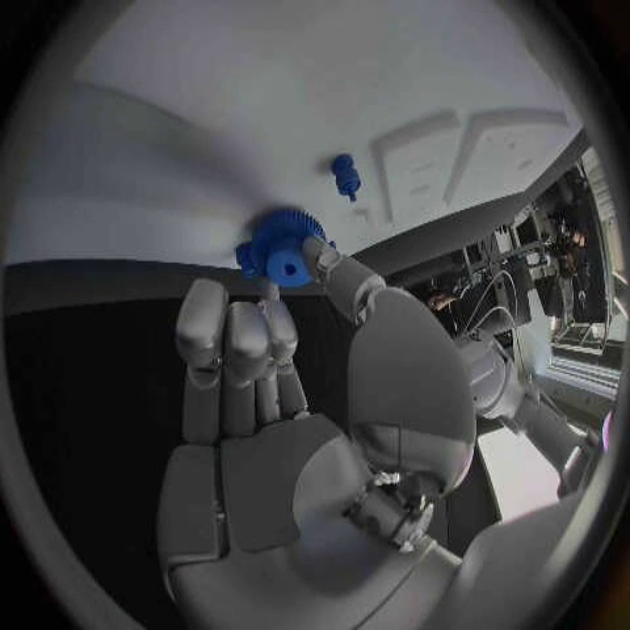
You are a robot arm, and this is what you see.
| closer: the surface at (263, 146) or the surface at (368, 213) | the surface at (263, 146) |
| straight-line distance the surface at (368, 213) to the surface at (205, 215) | 14 cm |
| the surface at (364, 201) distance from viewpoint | 13 cm |
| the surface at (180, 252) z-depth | 12 cm |
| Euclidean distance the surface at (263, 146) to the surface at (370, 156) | 6 cm |
